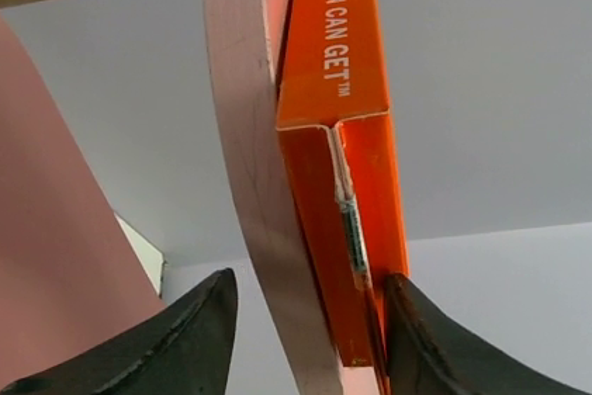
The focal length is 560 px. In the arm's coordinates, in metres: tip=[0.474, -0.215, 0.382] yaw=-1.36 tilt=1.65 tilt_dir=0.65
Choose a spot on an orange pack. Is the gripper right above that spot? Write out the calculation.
Orange pack: at (335, 121)
Spot straight below the gripper: (311, 279)
Gap right in the image ≈ -0.046 m (measured in the arm's xy plane; from this camera angle, the point appears right of the landing spot)
Gap up in the image ≈ -0.013 m (measured in the arm's xy plane; from this camera angle, the point appears above the landing spot)
Image right, in the arm's axes = (cos(yaw), sin(yaw)) = (cos(-1.36), sin(-1.36)) = (0.209, -0.978)
Image up, in the arm's axes = (-sin(yaw), cos(yaw)) = (0.978, 0.209)
Move = gap right × image right + gap up × image up = -0.046 × (0.209, -0.978) + (-0.013) × (0.978, 0.209) = (-0.022, 0.042) m
Target = tip + move = (0.474, -0.215) + (-0.022, 0.042) = (0.452, -0.173) m
Distance to move = √((-0.022)² + 0.042²) = 0.047 m
Lined up (within 0.02 m)? 0.047 ≥ 0.02, so no
